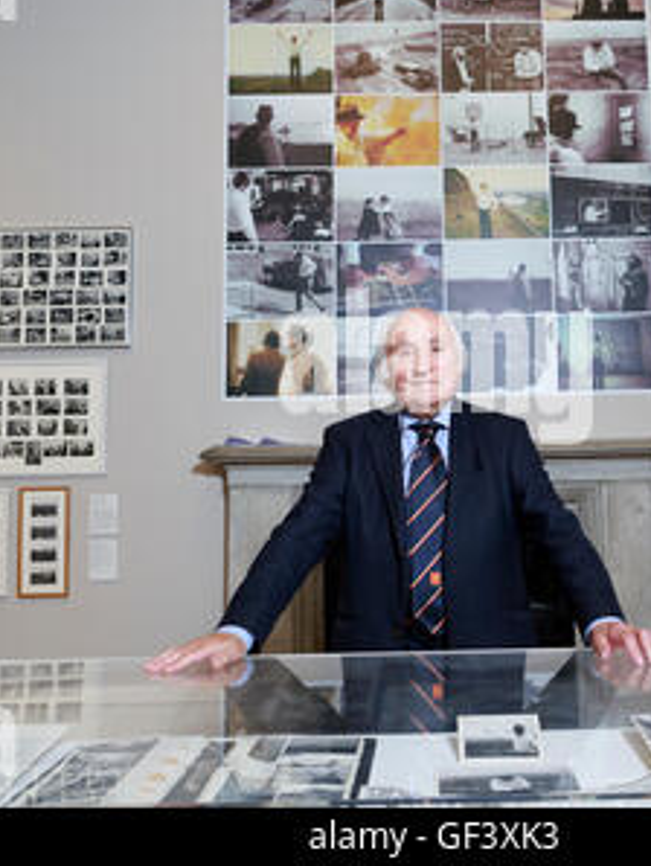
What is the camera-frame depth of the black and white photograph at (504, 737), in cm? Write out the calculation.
Edge pixels: (456, 738), (541, 736)
Real span parallel to the image plane ≈ 8.7 cm
Apparent span = √((541 - 456)² + (738 - 736)²) = 85 px
Focal length ≈ 850 px
Depth = focal length · real span / apparent span = 850 · 8.7 / 85 = 87.0 cm
